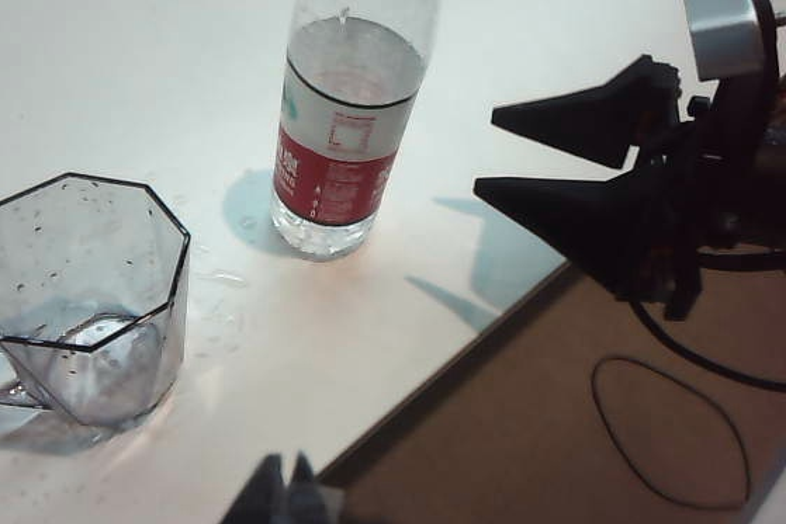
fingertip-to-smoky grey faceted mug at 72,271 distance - 234 mm
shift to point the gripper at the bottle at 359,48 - right by 12 mm, then up by 14 mm
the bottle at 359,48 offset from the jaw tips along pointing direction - 208 mm
